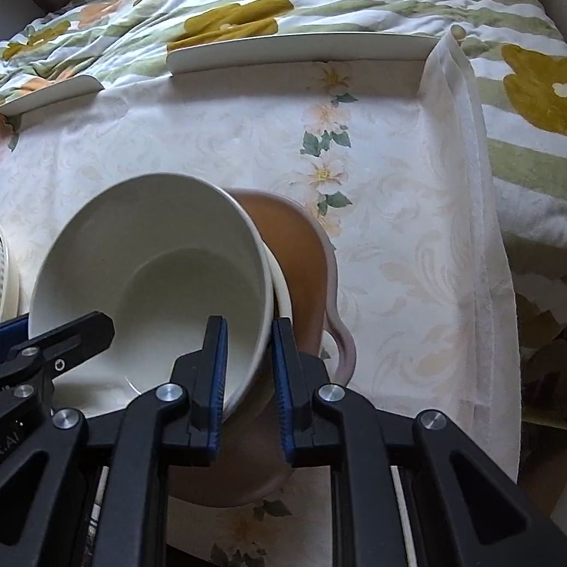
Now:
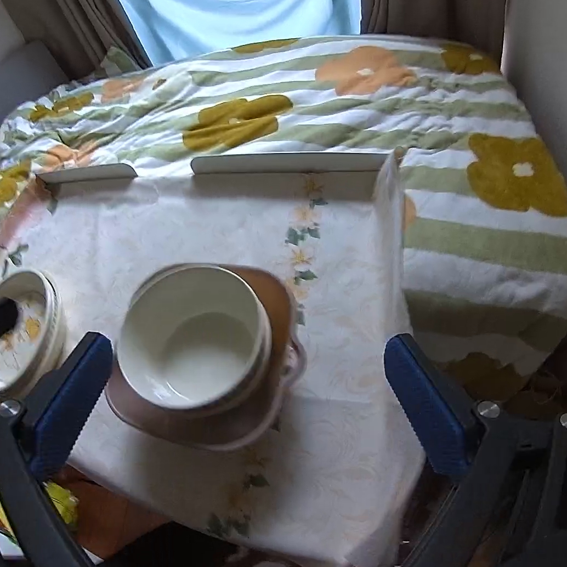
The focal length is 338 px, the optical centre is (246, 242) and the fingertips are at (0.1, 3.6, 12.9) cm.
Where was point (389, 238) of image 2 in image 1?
[455, 145]
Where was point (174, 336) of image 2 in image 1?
[132, 293]
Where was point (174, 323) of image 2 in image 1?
[130, 270]
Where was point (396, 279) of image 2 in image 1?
[483, 197]
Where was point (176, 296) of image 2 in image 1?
[131, 226]
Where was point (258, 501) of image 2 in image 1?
[277, 534]
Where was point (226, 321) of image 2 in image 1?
[209, 263]
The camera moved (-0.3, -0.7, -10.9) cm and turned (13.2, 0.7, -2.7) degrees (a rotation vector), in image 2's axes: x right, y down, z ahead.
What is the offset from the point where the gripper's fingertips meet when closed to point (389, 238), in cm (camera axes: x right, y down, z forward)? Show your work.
Match in image 1: (455, 145)
Lens distortion: too large to triangulate
Depth by eye: about 29.2 cm
Right of the camera: about 13.1 cm
Down from the camera: about -0.4 cm
From the fingertips = (right, down, depth) - fingertips = (13.1, -0.4, 29.2) - (0.1, 3.6, 12.9) = (13.0, -4.0, 16.3) cm
Between the fingers? no
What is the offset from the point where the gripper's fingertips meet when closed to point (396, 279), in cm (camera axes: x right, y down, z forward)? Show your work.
Match in image 1: (483, 197)
Lens distortion: too large to triangulate
Depth by eye: about 24.8 cm
Right of the camera: about 11.8 cm
Down from the camera: about 2.9 cm
From the fingertips = (right, down, depth) - fingertips = (11.8, 2.9, 24.8) - (0.1, 3.6, 12.9) = (11.7, -0.7, 11.9) cm
Between the fingers? no
